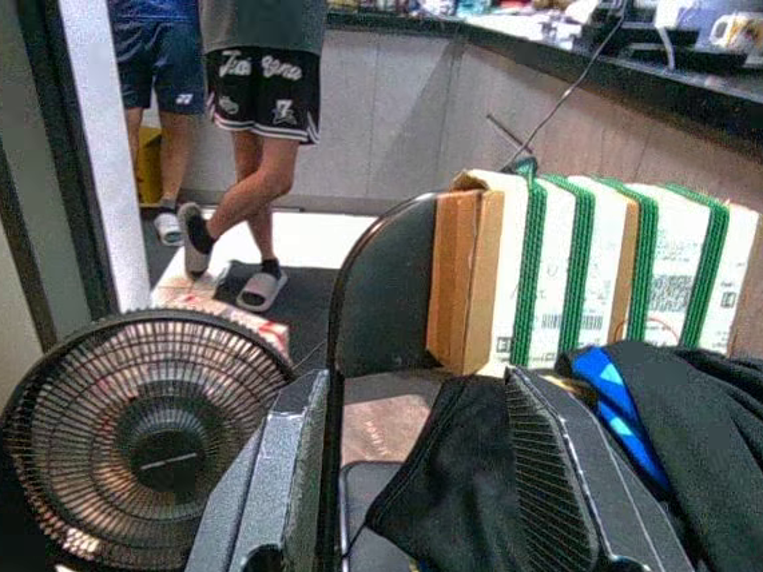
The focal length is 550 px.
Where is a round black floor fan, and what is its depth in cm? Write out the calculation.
Location: (138, 441)
Edges: (59, 550), (191, 313)
Apparent size = sqrt((191 - 59)^2 + (550 - 313)^2) = 271 px
Real size ≈ 31.0 cm
Distance from the camera = focal length * real size / apparent size = 550 * 31.0 / 271 = 62.9 cm
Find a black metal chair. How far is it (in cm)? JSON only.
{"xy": [377, 288], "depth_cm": 50.3}
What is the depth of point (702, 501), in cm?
19.5
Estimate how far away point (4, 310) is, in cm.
86.2
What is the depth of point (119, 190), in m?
1.072
